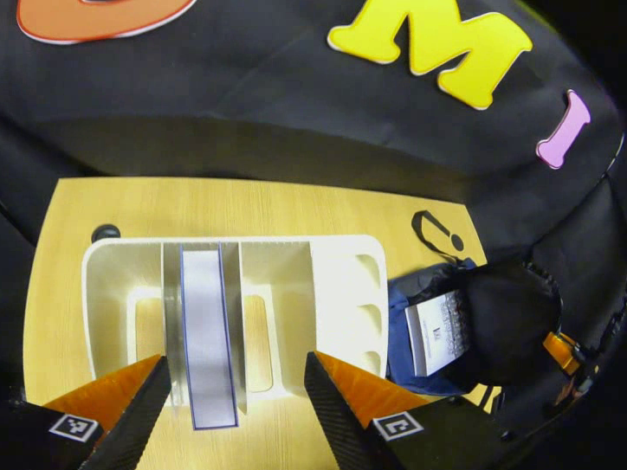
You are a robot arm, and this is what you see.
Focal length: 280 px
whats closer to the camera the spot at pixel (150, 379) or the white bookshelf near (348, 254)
That would be the spot at pixel (150, 379).
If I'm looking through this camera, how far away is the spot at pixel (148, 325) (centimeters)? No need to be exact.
I'd estimate 34 cm.
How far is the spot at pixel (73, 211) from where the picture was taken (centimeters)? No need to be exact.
The camera is 37 cm from the spot at pixel (73, 211).
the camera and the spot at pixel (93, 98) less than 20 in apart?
yes
